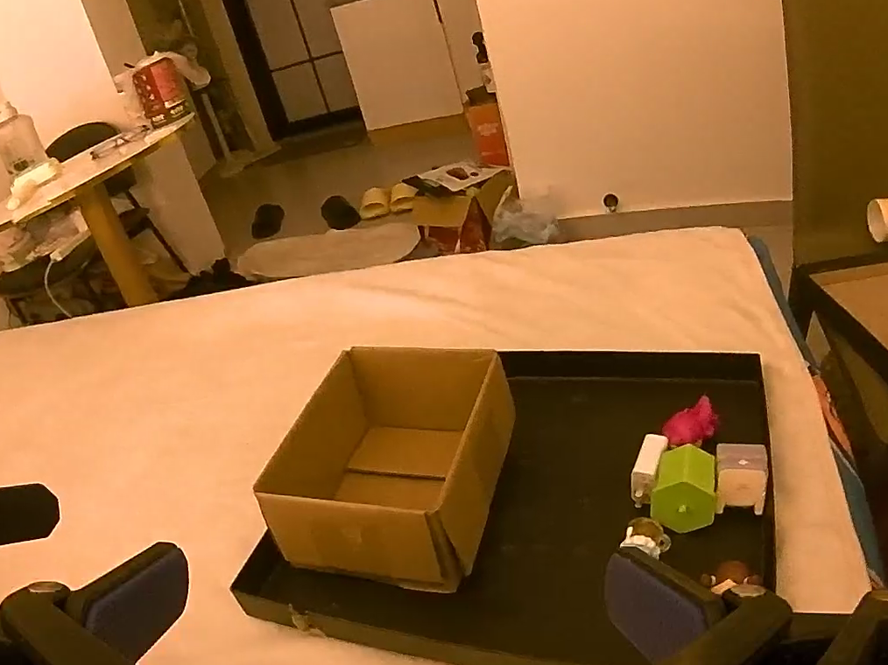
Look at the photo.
- What would you say the width of the cardboard box at (383, 477) is?
A) 15.8 inches B) 7.3 inches
- B
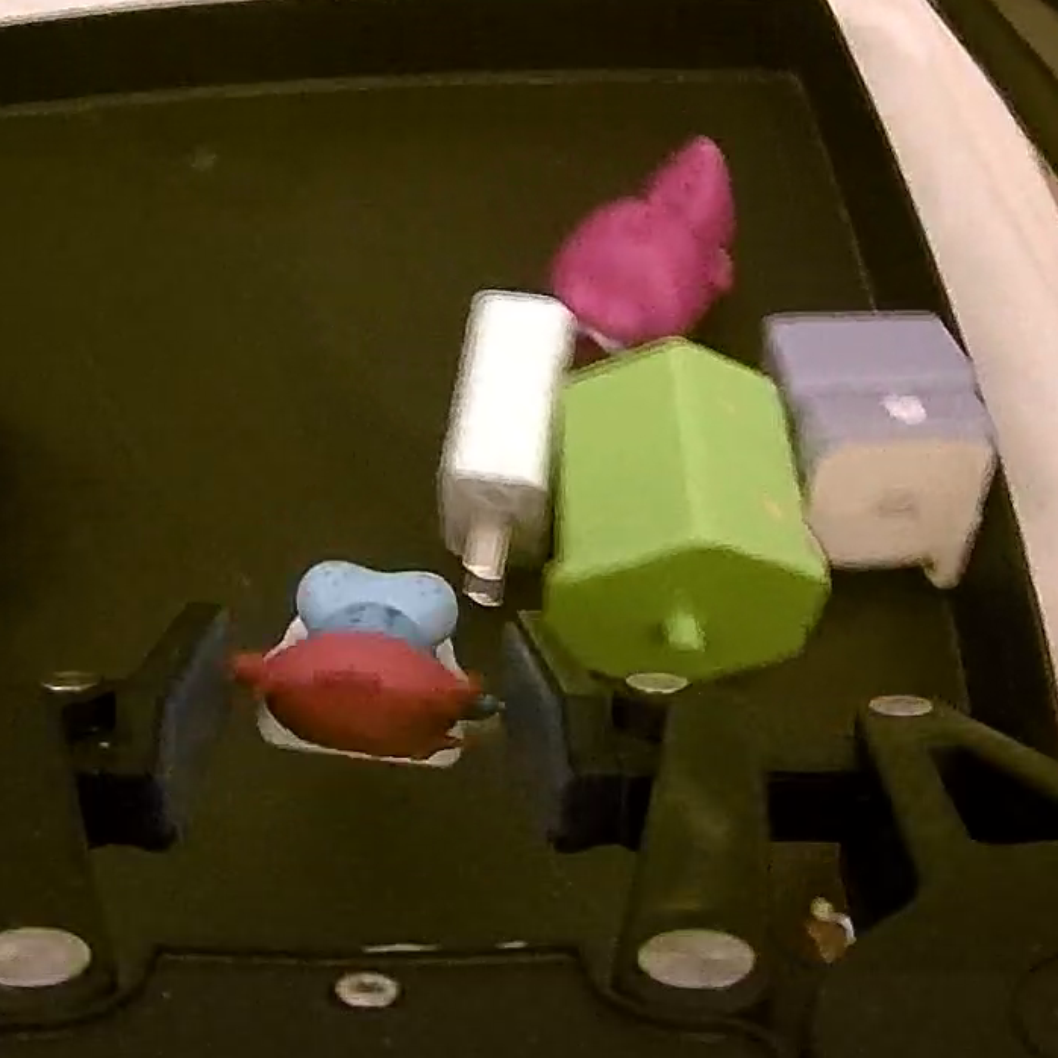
- What would you say the width of the magenta toy is?
A) 1.9 inches B) 2.7 inches C) 1.3 inches D) 3.8 inches
- C
